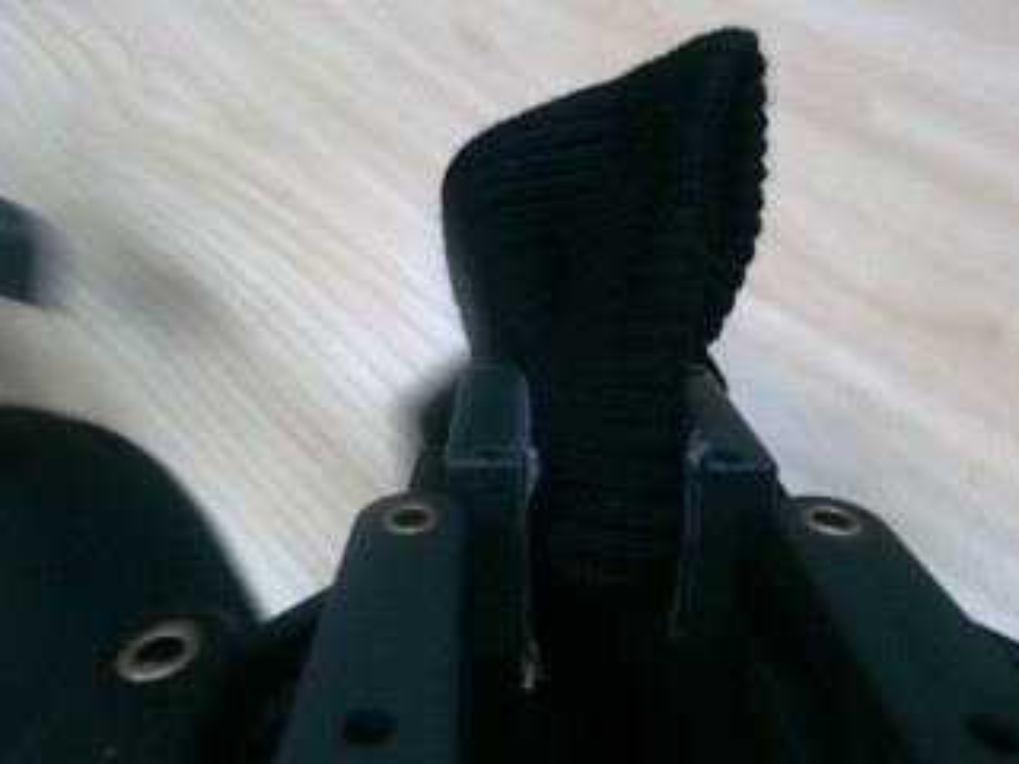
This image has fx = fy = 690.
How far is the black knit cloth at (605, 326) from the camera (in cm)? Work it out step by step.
Actual size ~ 6.7 cm
Edge pixels: (605, 84), (605, 590)
Apparent size = 590 - 84 = 506 px
Distance = focal length * actual size / apparent size = 690 * 6.7 / 506 = 9.1 cm
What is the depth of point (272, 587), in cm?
16.8
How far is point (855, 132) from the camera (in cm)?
23.0
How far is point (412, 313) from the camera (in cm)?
20.7
